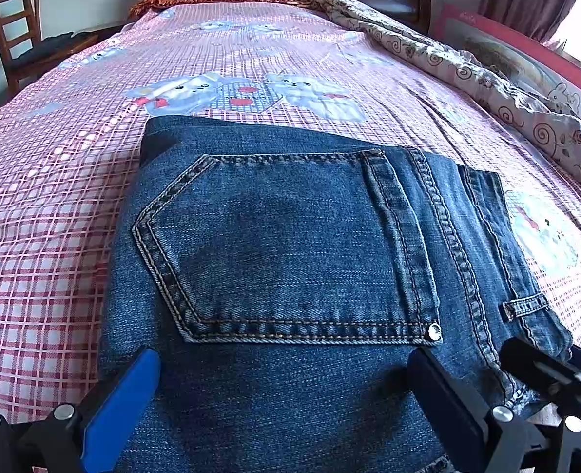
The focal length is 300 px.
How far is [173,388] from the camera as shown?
0.288ft

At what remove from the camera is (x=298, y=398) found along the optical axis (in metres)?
0.091

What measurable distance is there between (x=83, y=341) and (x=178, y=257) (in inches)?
2.74

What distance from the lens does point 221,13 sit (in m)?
0.904

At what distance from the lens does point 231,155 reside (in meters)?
0.165

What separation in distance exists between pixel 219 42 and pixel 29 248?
0.621 m

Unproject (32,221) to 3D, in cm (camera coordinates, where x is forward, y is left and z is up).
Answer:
(15.4, 18.2, 1.7)

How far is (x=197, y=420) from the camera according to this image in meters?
0.081

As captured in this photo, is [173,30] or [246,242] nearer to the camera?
[246,242]

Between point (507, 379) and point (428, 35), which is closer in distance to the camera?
point (507, 379)

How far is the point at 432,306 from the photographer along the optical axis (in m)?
0.126

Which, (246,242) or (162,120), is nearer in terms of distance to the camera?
(246,242)

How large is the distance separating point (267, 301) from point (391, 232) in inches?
2.81

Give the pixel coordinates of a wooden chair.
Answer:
[14, 38]

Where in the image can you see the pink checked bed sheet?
[14, 233]

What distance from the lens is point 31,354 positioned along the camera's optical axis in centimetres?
10.2

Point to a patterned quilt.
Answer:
(551,126)

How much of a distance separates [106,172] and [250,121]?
0.145 meters

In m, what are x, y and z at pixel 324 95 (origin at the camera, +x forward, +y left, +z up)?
(0.371, -0.047, 0.190)

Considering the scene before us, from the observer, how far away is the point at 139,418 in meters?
0.075
